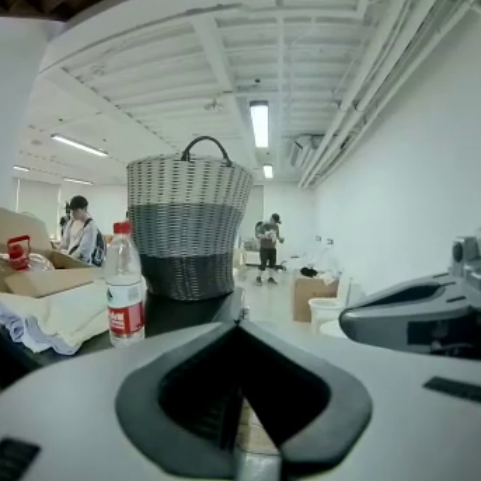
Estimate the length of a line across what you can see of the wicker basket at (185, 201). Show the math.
True span ≈ 33.7 cm
Opposite edges: (131, 219), (240, 219)
Span in pixels = 240 - 131 = 109 px
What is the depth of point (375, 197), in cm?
211.4
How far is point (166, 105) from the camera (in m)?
2.575
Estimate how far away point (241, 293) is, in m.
0.676
